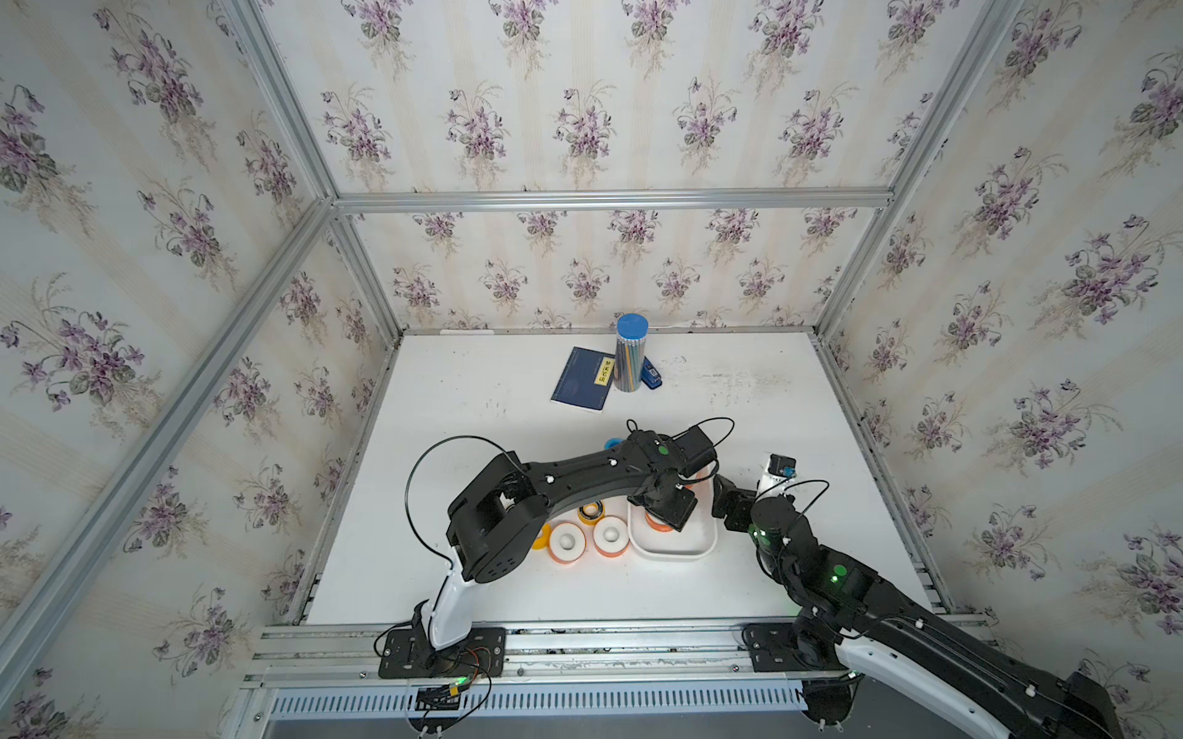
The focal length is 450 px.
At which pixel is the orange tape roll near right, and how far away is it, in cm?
(611, 532), 87.4 cm
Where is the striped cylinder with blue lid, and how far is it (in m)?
(630, 355), 1.003 m
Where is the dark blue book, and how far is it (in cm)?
(585, 382), 111.2 cm
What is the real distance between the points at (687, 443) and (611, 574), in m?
0.32
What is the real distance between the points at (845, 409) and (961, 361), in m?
0.28
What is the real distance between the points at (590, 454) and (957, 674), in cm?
46.6
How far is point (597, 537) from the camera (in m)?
0.85
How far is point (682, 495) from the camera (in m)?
0.77
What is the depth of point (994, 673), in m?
0.47
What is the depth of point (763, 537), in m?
0.61
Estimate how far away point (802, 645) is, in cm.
66.3
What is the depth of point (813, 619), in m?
0.66
